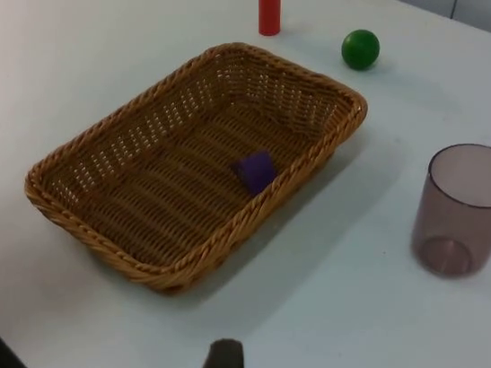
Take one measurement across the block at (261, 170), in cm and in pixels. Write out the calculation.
Actual span ≈ 3.4 cm
Endpoints: (241, 181), (273, 164)
Apparent span = √((273 − 241)² + (181 − 164)²) = 36 px
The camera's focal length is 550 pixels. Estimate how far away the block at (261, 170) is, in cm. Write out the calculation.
Depth = focal length × actual span ÷ apparent span = 550 × 3.4 ÷ 36 = 51.9 cm
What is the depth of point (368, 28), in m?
0.74
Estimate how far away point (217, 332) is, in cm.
44.3
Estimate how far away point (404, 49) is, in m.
0.70
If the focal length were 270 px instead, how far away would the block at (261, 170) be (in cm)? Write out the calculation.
Depth = focal length × actual span ÷ apparent span = 270 × 3.4 ÷ 36 = 25.5 cm
